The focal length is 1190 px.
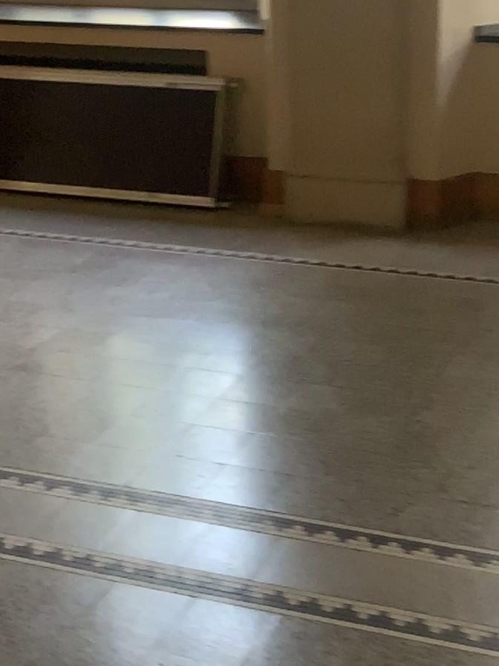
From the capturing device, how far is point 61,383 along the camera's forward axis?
152 inches

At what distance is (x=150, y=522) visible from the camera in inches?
119

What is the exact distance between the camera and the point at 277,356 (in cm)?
406

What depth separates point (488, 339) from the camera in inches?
163

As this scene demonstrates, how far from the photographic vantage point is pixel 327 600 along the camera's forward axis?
2673 millimetres

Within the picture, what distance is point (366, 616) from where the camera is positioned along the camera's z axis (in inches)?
103

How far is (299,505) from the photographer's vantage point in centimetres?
308

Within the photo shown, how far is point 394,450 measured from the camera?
11.0 feet
